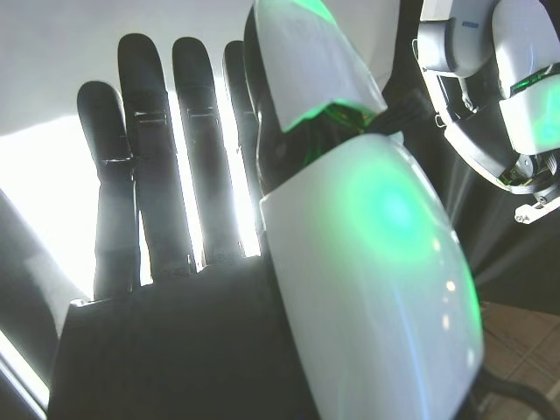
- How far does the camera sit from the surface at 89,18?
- Approx. 22.8 centimetres
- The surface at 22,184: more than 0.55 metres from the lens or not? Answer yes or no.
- No
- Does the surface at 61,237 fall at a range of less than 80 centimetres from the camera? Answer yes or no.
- Yes
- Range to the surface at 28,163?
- Approx. 28.0 centimetres
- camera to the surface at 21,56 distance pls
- Approx. 22.3 centimetres
